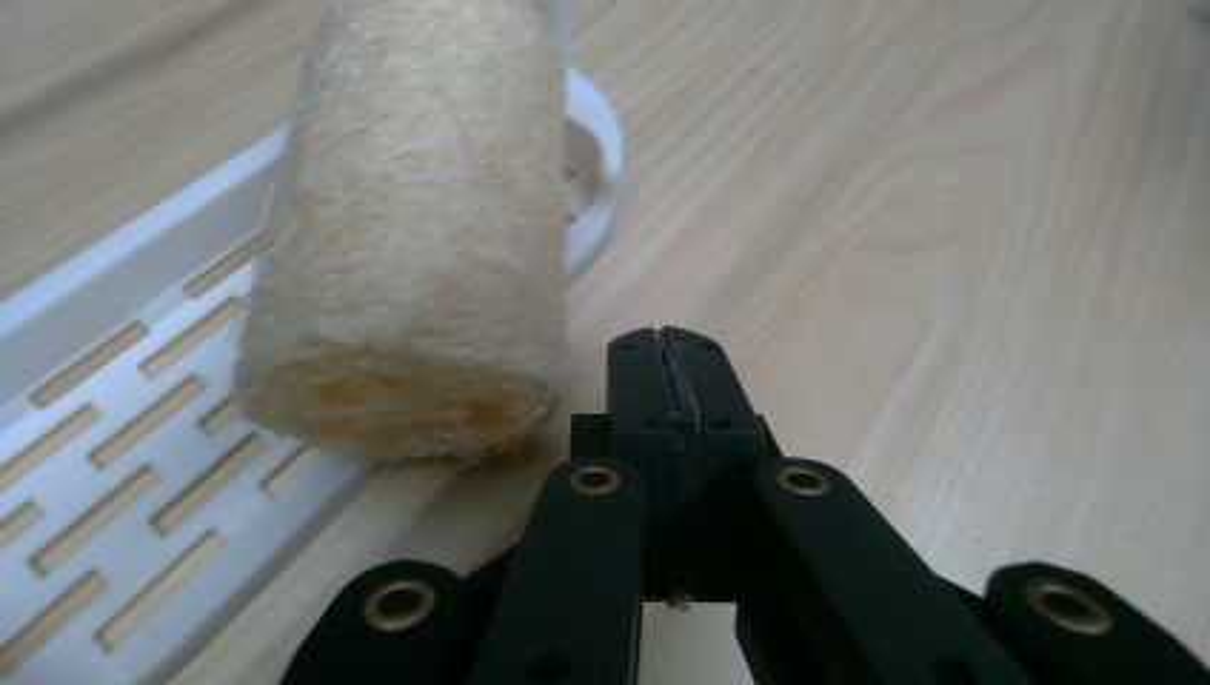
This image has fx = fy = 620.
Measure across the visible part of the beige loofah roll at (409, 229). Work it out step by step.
Actual size ≈ 4.2 cm
Edge pixels: (269, 229), (563, 229)
Size in pixels = 563 - 269 = 294 px
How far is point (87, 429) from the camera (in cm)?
11.3
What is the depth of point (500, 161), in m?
0.092
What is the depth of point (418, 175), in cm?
8.5
